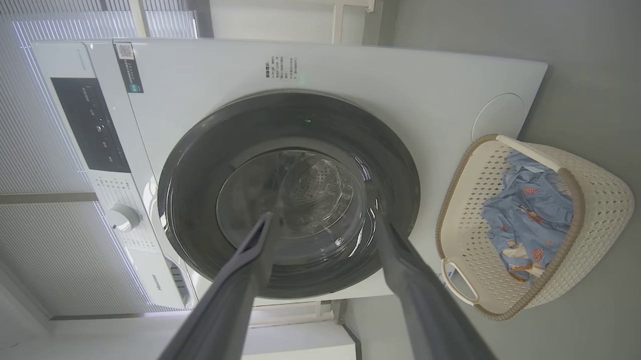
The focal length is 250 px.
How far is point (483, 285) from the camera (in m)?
0.455
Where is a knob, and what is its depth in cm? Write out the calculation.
Pixel: (122, 217)
Opposite edges: (109, 209), (135, 227)
Span in the image = √((135 − 109)² + (227 − 209)²) = 32 px
Physical span ≈ 5.4 cm
Depth = focal length × physical span / span in the image = 250 × 5.4 / 32 = 42.2 cm
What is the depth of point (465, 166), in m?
0.461
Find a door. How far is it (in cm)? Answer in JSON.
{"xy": [200, 164], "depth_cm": 37.8}
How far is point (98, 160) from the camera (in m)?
0.392
